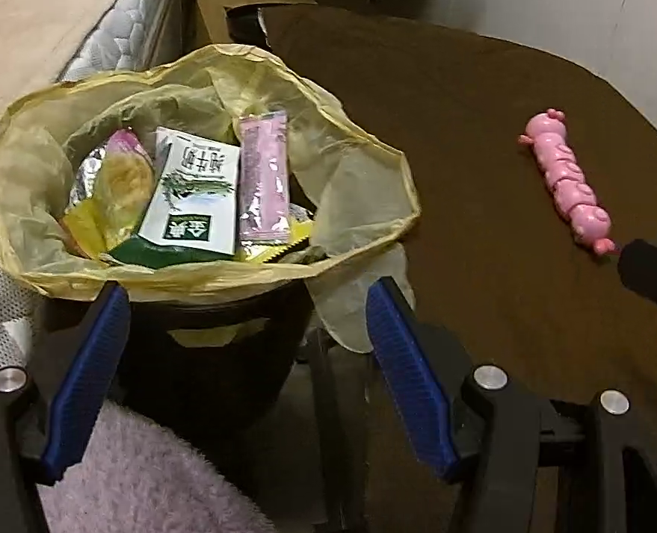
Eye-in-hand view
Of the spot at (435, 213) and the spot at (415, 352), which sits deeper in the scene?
spot at (435, 213)
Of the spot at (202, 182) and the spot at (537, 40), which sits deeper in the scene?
spot at (537, 40)
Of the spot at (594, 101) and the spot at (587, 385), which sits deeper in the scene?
spot at (594, 101)
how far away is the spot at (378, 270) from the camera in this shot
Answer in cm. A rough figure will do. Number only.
24
